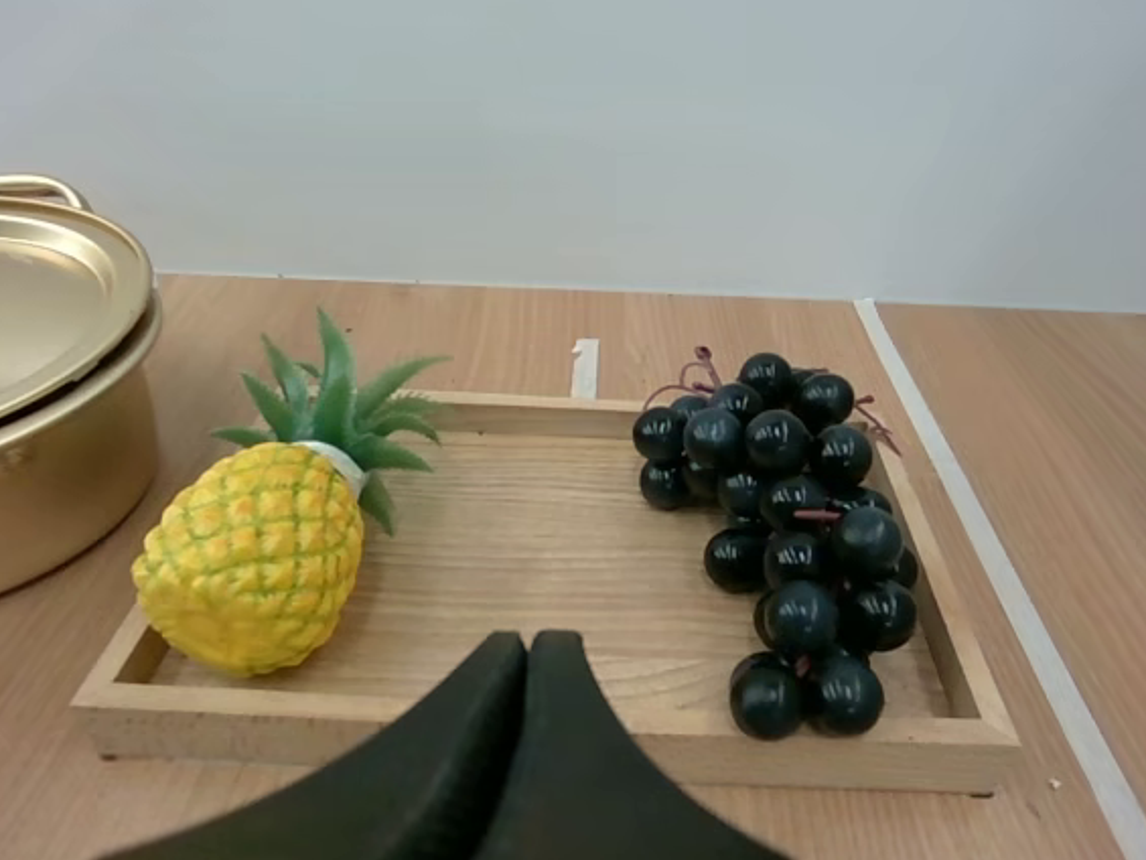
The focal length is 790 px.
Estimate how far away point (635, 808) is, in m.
0.063
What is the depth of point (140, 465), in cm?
30.3
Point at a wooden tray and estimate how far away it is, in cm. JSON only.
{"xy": [528, 534], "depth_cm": 29.3}
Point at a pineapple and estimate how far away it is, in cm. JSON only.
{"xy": [248, 562], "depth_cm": 20.6}
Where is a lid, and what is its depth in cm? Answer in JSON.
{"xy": [59, 278], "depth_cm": 29.6}
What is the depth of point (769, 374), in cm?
29.7
